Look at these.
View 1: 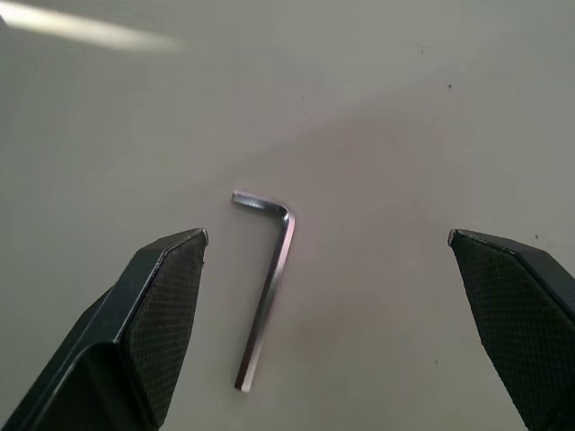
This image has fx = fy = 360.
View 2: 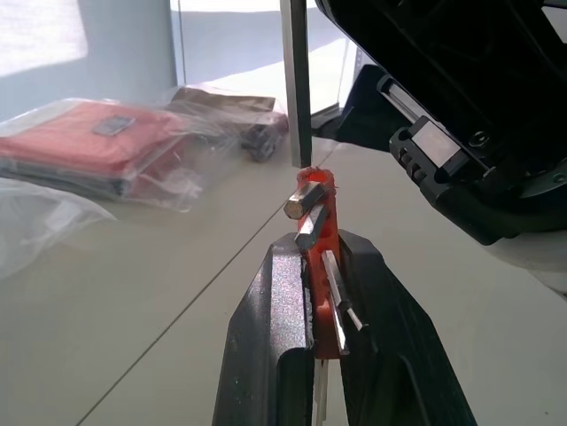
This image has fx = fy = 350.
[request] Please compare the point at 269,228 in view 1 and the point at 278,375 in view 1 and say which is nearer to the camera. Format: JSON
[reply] {"result": "point at 278,375 in view 1"}
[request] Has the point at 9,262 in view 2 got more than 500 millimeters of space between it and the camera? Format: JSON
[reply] {"result": false}
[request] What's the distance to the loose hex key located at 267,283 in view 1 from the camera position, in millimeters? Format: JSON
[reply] {"result_mm": 127}
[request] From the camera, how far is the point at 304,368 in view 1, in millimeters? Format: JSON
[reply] {"result_mm": 112}
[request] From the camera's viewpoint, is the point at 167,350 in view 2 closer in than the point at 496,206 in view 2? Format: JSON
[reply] {"result": false}
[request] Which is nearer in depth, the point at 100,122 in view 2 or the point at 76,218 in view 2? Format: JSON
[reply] {"result": "point at 76,218 in view 2"}
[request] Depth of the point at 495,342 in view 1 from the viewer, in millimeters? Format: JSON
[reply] {"result_mm": 81}
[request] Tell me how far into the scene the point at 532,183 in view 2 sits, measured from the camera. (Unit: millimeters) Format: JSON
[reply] {"result_mm": 89}
